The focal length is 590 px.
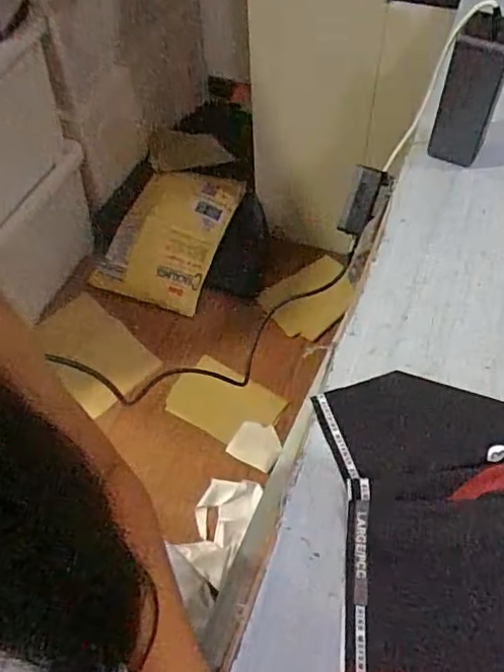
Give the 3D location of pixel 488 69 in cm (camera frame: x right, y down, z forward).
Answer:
(21.7, -24.4, 54.2)

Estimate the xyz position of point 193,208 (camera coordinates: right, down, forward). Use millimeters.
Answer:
(-150, -325, 1511)

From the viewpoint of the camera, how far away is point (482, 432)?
0.44m

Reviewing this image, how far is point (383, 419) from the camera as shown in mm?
452

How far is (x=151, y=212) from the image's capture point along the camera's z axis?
1.50 metres

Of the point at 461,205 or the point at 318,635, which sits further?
the point at 461,205

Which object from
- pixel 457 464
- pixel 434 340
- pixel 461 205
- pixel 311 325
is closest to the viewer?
pixel 457 464

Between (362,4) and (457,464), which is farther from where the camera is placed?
(362,4)

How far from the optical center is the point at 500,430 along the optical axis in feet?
1.45

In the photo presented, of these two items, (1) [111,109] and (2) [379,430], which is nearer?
(2) [379,430]

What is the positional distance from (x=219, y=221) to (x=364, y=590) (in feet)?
4.01

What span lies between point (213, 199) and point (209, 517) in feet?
2.65

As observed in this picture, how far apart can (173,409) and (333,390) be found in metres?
0.83

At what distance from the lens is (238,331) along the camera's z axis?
1.42m

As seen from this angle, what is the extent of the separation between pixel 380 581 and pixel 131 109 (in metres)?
1.44

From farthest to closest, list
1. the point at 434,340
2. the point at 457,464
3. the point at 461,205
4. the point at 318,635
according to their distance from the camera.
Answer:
the point at 461,205 > the point at 434,340 > the point at 457,464 > the point at 318,635

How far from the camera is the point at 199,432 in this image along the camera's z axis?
1234mm

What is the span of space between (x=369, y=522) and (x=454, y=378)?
141mm

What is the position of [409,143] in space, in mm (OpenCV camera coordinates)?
(178, -218, 668)

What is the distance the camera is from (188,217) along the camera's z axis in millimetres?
1498

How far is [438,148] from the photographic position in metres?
0.63

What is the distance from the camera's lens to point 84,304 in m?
1.45

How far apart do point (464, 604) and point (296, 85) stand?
1.51m
